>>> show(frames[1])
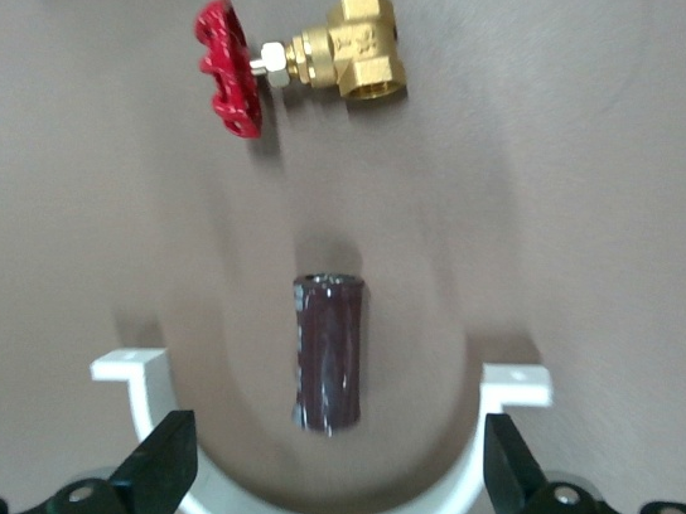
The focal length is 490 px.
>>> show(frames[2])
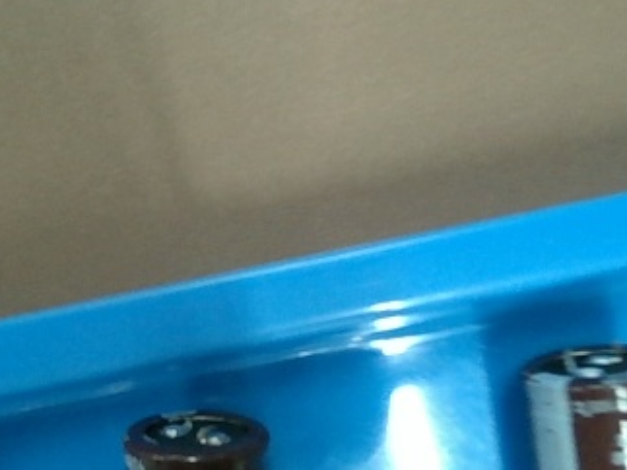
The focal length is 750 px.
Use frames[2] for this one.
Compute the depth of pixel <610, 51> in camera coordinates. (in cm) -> 17.4 cm
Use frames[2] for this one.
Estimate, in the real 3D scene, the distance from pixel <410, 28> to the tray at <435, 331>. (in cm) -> 6.6 cm
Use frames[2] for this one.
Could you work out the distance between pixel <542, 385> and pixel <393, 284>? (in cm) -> 3.9 cm
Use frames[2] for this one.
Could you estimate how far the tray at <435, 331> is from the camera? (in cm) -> 17.0 cm
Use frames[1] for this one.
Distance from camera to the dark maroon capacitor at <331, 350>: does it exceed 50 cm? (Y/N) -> N
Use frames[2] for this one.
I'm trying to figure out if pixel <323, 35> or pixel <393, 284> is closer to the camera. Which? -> pixel <393, 284>
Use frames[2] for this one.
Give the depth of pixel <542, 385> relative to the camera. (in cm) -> 15.1 cm
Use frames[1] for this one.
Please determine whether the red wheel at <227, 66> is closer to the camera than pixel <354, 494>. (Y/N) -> Y
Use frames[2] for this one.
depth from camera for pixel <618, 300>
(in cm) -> 17.4 cm
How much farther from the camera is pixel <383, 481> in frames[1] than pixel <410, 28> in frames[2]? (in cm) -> 5.6 cm
